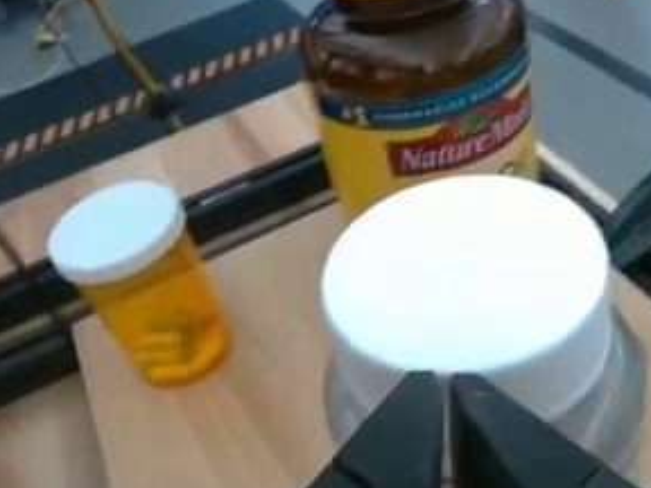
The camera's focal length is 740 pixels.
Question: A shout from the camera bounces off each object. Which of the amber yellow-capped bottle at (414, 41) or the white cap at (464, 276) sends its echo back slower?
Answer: the amber yellow-capped bottle

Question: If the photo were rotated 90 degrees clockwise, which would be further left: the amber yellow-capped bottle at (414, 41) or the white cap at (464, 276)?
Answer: the white cap

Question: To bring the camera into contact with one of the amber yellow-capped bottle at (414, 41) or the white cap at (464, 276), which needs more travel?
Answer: the amber yellow-capped bottle

